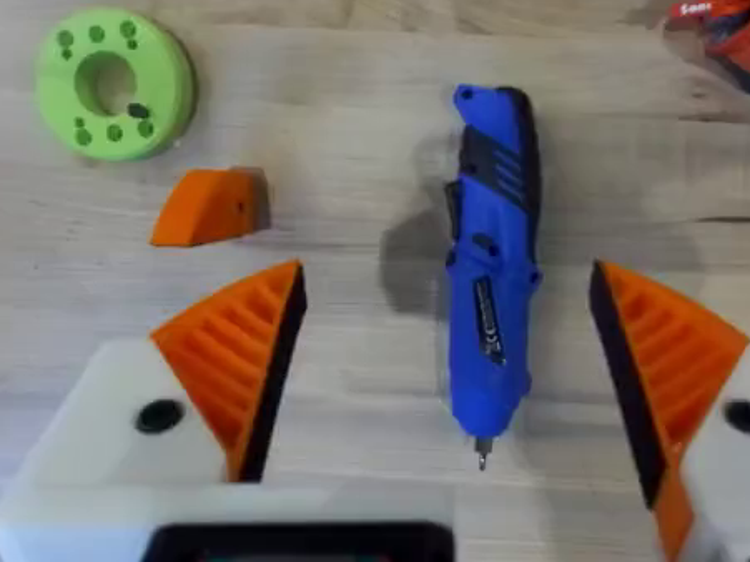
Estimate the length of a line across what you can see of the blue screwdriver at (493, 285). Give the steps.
Real span ≈ 20.2 cm
Opposite edges: (493, 88), (493, 443)
Span in the image = 443 - 88 = 355 px
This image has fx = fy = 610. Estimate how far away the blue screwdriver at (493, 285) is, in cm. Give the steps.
Depth = focal length · real span / span in the image = 610 · 20.2 / 355 = 34.7 cm
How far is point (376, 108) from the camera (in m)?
0.37
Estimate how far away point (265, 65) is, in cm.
37.0
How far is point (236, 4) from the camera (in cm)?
36.7
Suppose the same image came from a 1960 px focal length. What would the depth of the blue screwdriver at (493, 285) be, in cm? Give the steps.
Depth = focal length · real span / span in the image = 1960 · 20.2 / 355 = 111.5 cm
